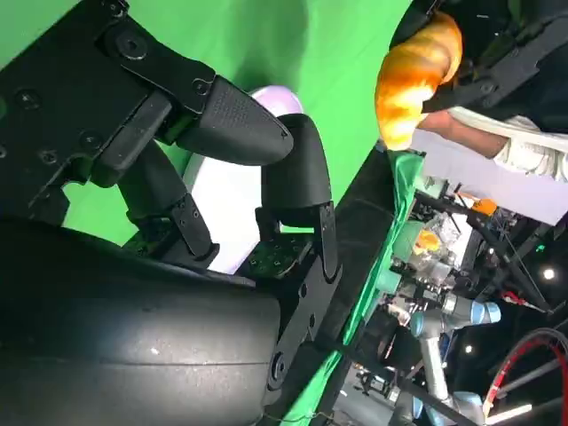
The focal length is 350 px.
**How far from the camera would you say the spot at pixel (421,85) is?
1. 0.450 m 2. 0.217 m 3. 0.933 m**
2

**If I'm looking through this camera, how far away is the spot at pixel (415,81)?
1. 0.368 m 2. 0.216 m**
2

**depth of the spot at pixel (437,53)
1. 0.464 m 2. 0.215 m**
2

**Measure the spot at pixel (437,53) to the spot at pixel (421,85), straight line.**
0.022 m.

